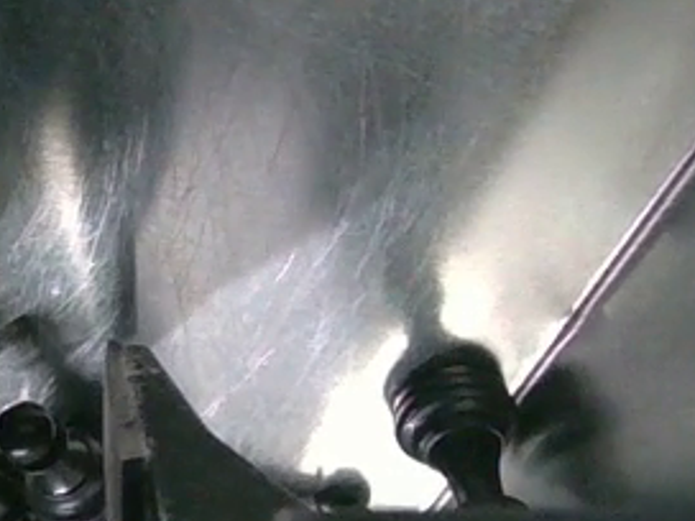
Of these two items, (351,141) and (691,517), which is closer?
(691,517)

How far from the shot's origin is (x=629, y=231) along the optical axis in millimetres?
158

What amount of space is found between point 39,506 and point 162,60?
2.69 inches

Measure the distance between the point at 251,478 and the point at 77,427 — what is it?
69 mm

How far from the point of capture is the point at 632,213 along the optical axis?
0.156 metres

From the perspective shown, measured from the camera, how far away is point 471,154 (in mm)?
144

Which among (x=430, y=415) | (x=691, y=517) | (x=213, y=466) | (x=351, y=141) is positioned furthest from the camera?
(x=430, y=415)

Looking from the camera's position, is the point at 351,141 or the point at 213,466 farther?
the point at 351,141

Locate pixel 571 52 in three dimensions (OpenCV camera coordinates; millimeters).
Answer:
(25, -24, 137)

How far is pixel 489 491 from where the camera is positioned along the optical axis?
161 millimetres

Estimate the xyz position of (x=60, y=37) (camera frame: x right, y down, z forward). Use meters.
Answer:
(-0.032, -0.025, 0.119)

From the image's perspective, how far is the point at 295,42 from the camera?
0.127 meters

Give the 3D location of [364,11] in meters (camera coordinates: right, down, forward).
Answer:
(0.001, -0.028, 0.127)

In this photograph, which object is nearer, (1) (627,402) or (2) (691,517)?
(2) (691,517)

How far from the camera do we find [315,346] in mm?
160

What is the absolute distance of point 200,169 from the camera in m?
0.136

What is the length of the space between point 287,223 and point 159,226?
16 mm

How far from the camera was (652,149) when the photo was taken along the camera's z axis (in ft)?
0.491

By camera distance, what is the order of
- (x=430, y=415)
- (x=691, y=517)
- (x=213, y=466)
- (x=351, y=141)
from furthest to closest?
(x=430, y=415) > (x=351, y=141) > (x=213, y=466) > (x=691, y=517)

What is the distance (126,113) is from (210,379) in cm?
4.8

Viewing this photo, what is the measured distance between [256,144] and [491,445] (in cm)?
6.0

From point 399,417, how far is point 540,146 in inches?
1.85

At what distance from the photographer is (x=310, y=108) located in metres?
0.134
